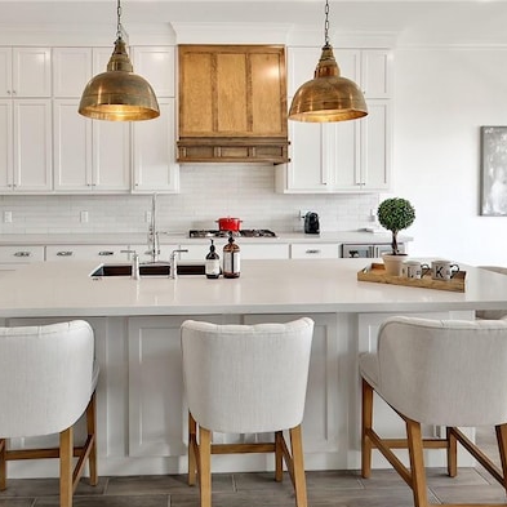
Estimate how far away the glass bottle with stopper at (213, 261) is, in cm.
298.2
